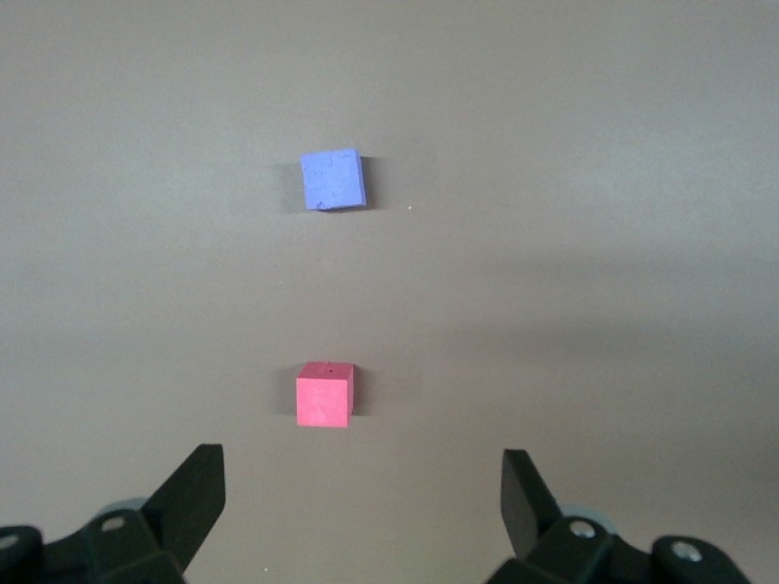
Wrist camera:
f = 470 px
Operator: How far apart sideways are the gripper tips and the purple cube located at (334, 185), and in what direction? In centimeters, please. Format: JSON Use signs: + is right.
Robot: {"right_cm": -5.4}
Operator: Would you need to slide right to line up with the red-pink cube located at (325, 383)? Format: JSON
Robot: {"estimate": false}
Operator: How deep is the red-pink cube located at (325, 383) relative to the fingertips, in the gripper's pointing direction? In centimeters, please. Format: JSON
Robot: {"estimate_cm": 37.5}
